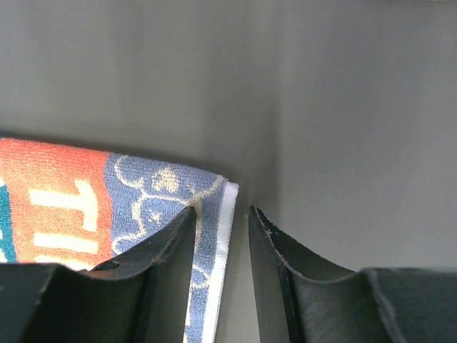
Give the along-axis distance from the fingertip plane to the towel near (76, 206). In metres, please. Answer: 0.007 m
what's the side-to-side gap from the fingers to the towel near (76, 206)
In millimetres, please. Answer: 82 mm to the left
